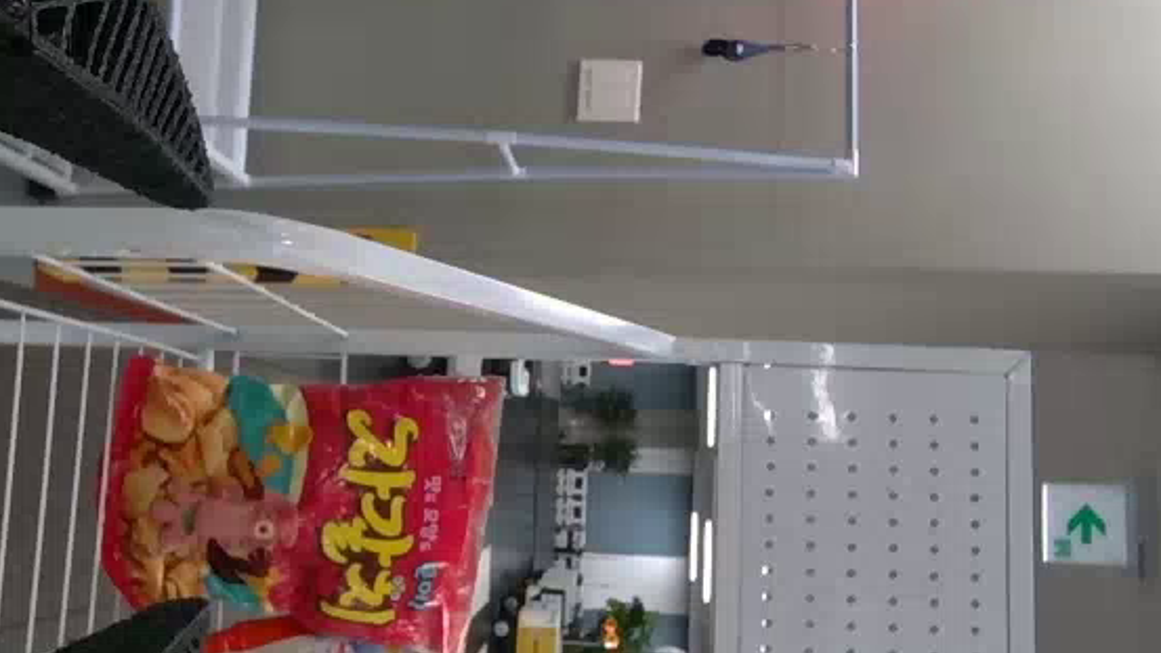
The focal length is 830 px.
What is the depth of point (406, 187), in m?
1.62
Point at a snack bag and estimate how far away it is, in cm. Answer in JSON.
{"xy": [328, 504], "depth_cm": 44.7}
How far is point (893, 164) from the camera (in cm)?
151.3
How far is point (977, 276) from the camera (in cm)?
149.0
